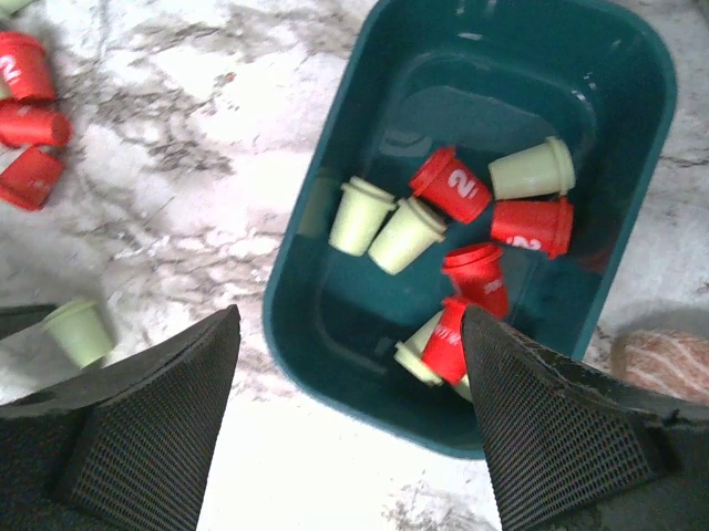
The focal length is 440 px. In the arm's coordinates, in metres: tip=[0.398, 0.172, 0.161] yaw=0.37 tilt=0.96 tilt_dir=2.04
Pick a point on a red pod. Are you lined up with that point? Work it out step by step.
Red pod: pixel (441, 181)
Where the gripper would land if it went straight down: (379, 311)
Offset right in the picture ≈ 0.040 m
Offset up in the picture ≈ 0.077 m
Picture right, in the arm's axes = (cos(yaw), sin(yaw)) = (cos(0.37), sin(0.37)) = (0.932, 0.362)
Picture up, in the arm's axes = (-sin(yaw), cos(yaw)) = (-0.362, 0.932)
Move = offset right · picture right + offset up · picture up = 0.040 · (0.932, 0.362) + 0.077 · (-0.362, 0.932) = (0.009, 0.086) m
Goal = tip + move = (0.398, 0.172) + (0.009, 0.086) = (0.407, 0.258) m
Distance to move = √(0.009² + 0.086²) = 0.086 m
Lined up (within 0.02 m)? 0.086 ≥ 0.02, so no
